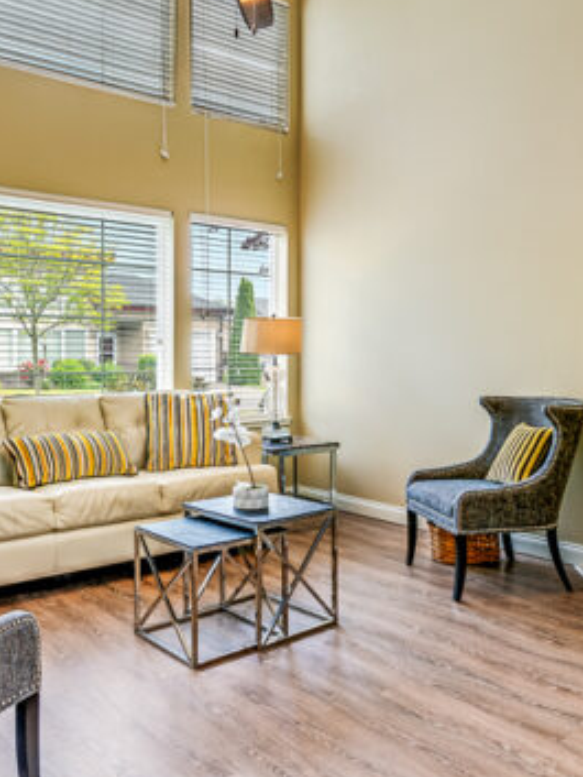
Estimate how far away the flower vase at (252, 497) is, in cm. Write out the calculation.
Endpoints: (231, 497), (269, 497)
Real span ~ 16.2 cm
Span in pixels = 269 - 231 = 38 px
Focal length ~ 750 px
Depth = focal length * real span / span in pixels = 750 * 16.2 / 38 = 319.7 cm
